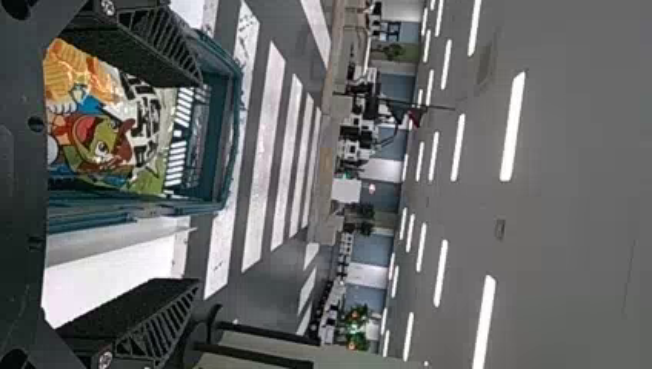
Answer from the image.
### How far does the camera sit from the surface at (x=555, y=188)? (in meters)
The surface at (x=555, y=188) sits about 2.89 m away.

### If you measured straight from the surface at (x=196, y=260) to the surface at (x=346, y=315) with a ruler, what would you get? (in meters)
approx 8.94 m

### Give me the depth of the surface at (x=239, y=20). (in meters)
Roughly 2.42 m.

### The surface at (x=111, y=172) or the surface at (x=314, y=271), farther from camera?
I'd go with the surface at (x=314, y=271).

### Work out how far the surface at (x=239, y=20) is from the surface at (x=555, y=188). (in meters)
About 2.95 m apart.

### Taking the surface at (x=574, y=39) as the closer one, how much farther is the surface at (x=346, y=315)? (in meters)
Looks like 7.40 m.

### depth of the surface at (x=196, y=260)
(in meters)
Around 2.30 m.

